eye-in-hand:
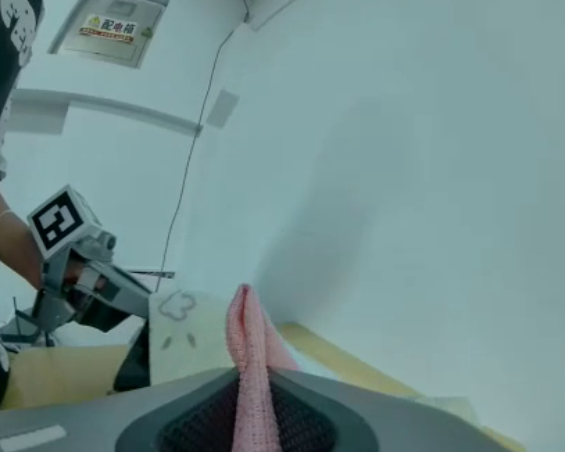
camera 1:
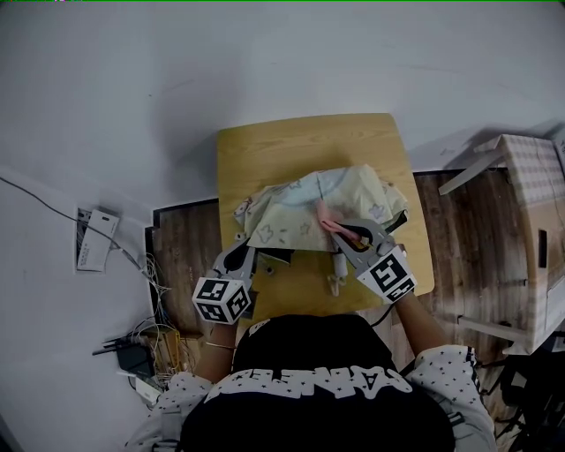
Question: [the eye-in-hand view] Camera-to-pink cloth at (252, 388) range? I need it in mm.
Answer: Depth: 78 millimeters.

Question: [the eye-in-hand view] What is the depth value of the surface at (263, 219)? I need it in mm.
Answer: It's 719 millimeters away.

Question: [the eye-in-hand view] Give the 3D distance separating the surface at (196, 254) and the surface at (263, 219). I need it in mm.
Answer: The distance is about 507 millimeters.

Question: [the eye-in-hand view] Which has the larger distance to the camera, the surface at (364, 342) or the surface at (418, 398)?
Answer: The surface at (364, 342) sits farther back.

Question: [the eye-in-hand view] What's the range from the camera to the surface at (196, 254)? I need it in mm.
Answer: Estimated at 1015 millimeters.

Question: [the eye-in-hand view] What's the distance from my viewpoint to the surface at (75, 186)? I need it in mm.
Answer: About 679 millimeters.

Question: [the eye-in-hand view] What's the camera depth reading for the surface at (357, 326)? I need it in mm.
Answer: Close to 426 millimeters.

